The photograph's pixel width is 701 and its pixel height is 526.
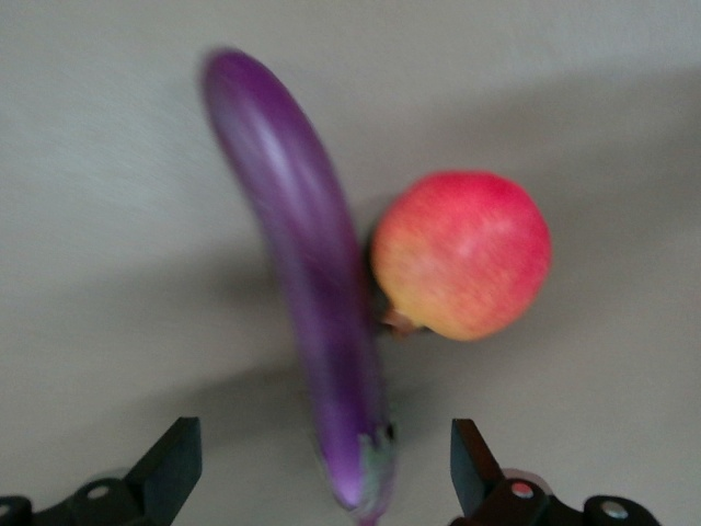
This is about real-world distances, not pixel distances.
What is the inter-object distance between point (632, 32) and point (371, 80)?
0.17 m

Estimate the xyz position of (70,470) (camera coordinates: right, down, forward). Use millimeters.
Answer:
(-131, 94, 195)

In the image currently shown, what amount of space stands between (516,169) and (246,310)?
0.555 ft

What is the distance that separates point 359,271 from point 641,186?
206 millimetres

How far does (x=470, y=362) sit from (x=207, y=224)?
166 millimetres

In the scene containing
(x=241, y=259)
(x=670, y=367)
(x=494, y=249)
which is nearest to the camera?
(x=494, y=249)

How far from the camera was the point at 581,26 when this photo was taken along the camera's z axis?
24.3 cm

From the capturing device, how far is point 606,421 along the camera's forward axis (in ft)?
0.95

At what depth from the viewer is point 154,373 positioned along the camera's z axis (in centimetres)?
20.1

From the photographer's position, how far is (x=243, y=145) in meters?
0.17

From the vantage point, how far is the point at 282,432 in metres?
0.22

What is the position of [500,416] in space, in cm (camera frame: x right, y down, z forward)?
(9.1, 9.3, 26.3)

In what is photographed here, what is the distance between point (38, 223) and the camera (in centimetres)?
18.0

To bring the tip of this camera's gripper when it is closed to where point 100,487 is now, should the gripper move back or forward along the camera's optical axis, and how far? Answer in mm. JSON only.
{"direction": "back", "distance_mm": 60}

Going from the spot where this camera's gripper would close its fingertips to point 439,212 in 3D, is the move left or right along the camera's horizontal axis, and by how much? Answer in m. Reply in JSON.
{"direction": "right", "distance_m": 0.047}

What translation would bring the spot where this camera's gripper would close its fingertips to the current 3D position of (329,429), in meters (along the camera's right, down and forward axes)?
(-0.002, 0.016, 0.041)

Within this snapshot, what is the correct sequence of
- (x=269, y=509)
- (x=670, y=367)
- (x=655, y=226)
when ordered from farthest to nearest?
(x=670, y=367) → (x=655, y=226) → (x=269, y=509)

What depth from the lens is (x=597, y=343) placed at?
0.912 ft

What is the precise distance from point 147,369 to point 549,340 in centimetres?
23.1

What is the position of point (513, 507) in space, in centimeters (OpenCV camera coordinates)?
(3.7, 5.6, 9.7)

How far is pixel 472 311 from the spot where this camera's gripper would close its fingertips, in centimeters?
7.6

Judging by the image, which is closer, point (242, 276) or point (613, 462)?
point (242, 276)

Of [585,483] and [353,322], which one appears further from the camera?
[585,483]

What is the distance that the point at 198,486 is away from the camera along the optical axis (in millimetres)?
214

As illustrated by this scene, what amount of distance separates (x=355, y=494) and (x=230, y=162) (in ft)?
0.56

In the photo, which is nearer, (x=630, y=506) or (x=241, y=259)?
(x=630, y=506)

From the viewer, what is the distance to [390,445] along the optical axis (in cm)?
21.2
